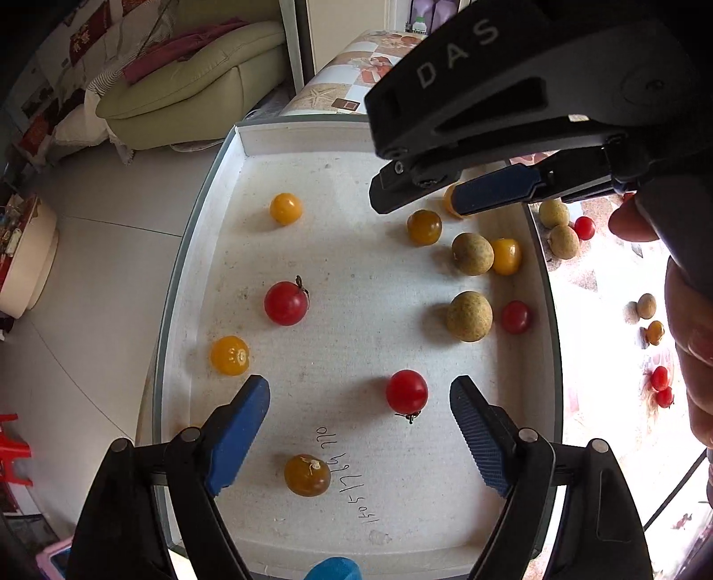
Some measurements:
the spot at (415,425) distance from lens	134 mm.
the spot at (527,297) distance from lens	148 mm.
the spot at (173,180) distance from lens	937 mm.
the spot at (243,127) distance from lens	165 mm.
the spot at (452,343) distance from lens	148 mm.
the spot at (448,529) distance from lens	114 mm.
